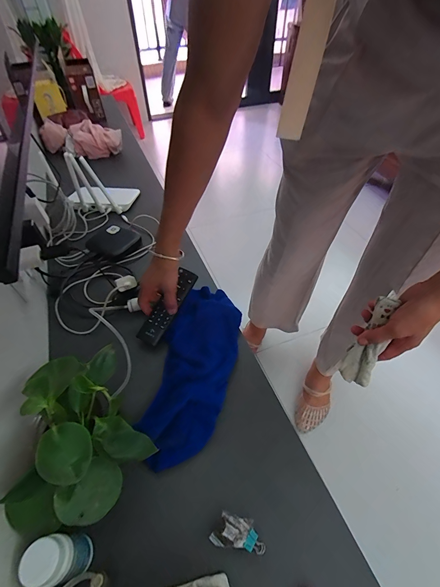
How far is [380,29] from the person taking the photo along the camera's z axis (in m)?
0.33

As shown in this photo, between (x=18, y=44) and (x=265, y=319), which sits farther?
(x=18, y=44)

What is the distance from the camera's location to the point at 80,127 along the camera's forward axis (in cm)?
105.6

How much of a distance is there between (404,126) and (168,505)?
625mm

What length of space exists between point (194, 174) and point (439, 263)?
1.401 ft

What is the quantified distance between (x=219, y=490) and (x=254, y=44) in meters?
0.58

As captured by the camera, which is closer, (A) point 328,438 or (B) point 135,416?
(B) point 135,416

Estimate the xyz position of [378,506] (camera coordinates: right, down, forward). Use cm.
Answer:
(57.6, 77.4, 102.5)

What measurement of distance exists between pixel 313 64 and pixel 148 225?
56.0cm

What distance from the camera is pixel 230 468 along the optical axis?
0.45 meters

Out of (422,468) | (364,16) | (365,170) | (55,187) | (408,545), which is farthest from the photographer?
(422,468)

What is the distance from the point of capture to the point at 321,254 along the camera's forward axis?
0.67 meters

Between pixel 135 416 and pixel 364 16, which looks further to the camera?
pixel 135 416

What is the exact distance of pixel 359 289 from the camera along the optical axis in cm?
64.3

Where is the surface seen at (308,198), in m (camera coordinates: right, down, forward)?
(0.159, -0.171, 0.508)

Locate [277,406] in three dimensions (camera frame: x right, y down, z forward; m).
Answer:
(0.098, 0.194, 0.486)

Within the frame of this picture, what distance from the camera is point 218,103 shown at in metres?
0.35

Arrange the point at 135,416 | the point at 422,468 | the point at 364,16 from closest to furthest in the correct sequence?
1. the point at 364,16
2. the point at 135,416
3. the point at 422,468

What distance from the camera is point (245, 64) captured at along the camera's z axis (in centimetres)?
31.2

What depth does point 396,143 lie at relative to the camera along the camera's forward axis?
1.367 ft

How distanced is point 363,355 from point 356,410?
3.693 ft

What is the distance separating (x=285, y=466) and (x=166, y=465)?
19.0 centimetres

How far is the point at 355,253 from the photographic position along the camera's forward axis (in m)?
1.15
